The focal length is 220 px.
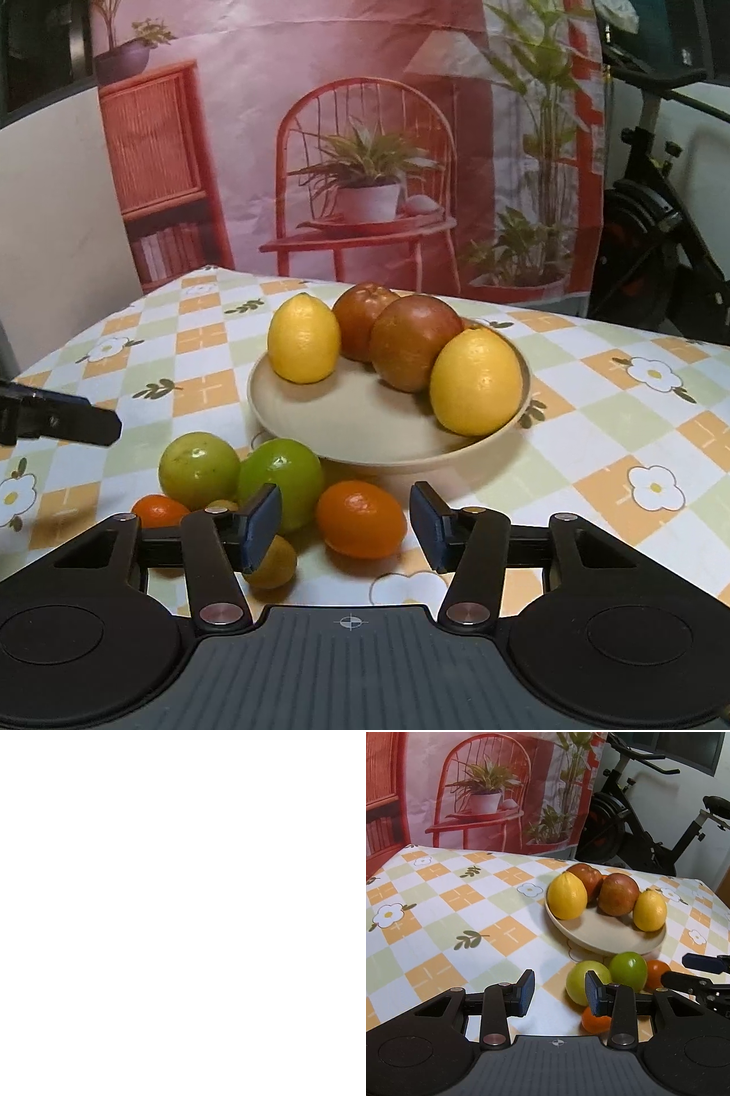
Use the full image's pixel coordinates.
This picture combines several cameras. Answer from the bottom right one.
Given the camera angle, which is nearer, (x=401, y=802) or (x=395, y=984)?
(x=395, y=984)

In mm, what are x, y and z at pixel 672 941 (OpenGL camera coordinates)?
(212, -45, -327)

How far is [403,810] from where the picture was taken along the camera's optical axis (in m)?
0.532

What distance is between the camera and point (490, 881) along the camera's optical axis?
1.239 ft

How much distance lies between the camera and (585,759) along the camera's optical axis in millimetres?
974

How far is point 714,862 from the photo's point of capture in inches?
44.58

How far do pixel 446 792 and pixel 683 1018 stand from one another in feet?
2.723

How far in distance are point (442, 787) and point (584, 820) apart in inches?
36.80

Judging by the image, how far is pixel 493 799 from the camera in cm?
78.1

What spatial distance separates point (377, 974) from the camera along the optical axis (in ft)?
0.639

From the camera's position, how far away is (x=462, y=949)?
253 mm

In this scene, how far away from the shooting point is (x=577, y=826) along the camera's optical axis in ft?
4.216

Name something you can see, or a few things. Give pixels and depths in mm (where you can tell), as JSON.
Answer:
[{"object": "beige plate", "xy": [621, 942], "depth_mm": 301}, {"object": "checked flower cloth", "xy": [445, 913], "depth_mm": 296}, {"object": "exercise bike", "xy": [641, 842]}]

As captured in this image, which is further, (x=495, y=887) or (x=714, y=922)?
(x=714, y=922)

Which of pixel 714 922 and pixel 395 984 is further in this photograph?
pixel 714 922

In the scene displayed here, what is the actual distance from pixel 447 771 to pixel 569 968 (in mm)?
733

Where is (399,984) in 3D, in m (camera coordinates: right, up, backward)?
(-0.169, -0.077, -0.195)

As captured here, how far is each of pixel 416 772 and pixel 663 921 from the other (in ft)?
2.550
